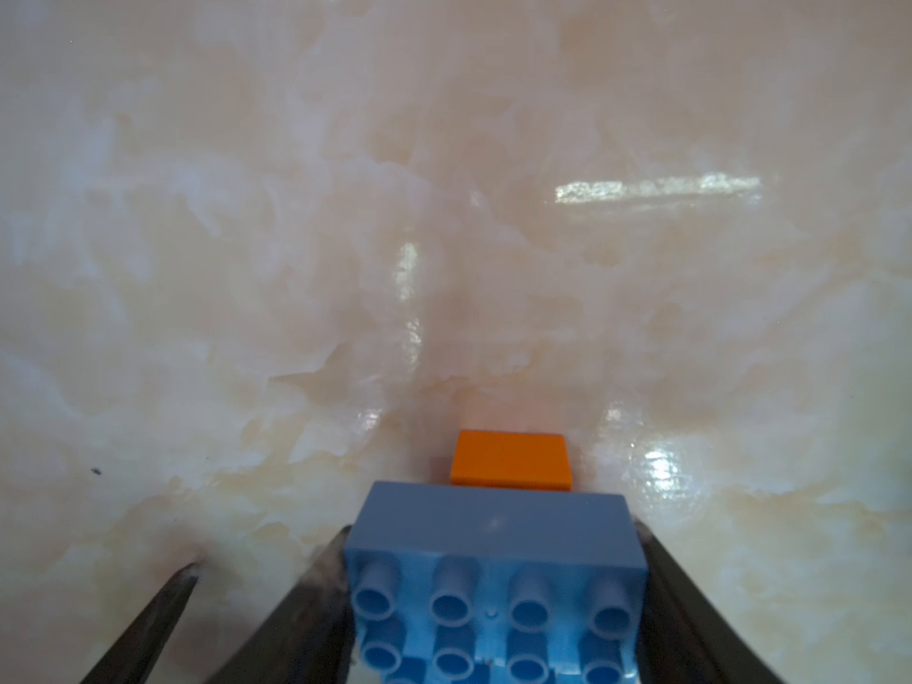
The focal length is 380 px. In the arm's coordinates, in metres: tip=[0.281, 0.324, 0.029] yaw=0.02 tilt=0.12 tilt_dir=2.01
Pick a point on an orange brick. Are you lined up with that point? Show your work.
Orange brick: at (499, 459)
Where the gripper would land: (485, 555)
Offset right in the picture: about 0.003 m
Offset up in the picture: about 0.017 m
Picture right, in the arm's axes = (cos(yaw), sin(yaw)) = (cos(0.02), sin(0.02)) = (1.000, 0.020)
Picture up, in the arm's axes = (-sin(yaw), cos(yaw)) = (-0.020, 1.000)
Move = offset right * picture right + offset up * picture up = 0.003 * (1.000, 0.020) + 0.017 * (-0.020, 1.000) = (0.003, 0.017) m
Target = tip + move = (0.281, 0.324) + (0.003, 0.017) = (0.284, 0.341) m
Distance to move = sqrt(0.003^2 + 0.017^2) = 0.017 m
Lined up (within 0.02 m)? 0.017 < 0.02, so yes
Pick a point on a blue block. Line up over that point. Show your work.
Blue block: at (499, 580)
Where the gripper would land: (485, 555)
Offset right in the picture: about 0.003 m
Offset up in the picture: about 0.016 m, after correcting for the viewing angle (in raw pixels, the point is below the landing spot)
Picture right, in the arm's axes = (cos(yaw), sin(yaw)) = (cos(0.02), sin(0.02)) = (1.000, 0.020)
Picture up, in the arm's axes = (-sin(yaw), cos(yaw)) = (-0.020, 1.000)
Move = offset right * picture right + offset up * picture up = 0.003 * (1.000, 0.020) + 0.016 * (-0.020, 1.000) = (0.003, 0.016) m
Target = tip + move = (0.281, 0.324) + (0.003, 0.016) = (0.284, 0.340) m
Distance to move = sqrt(0.003^2 + 0.016^2) = 0.016 m
Lined up to begin with (within 0.02 m)? 0.016 < 0.02, so yes
